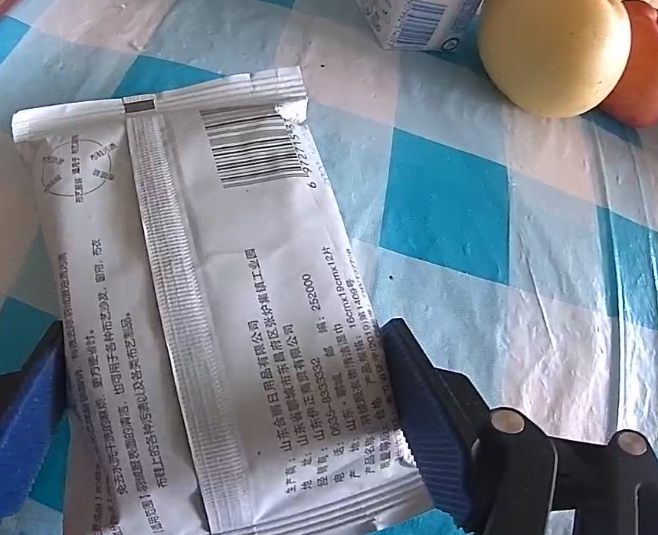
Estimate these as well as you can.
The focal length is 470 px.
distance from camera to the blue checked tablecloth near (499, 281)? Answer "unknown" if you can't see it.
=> 17.3 centimeters
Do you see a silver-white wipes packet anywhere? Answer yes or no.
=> Yes
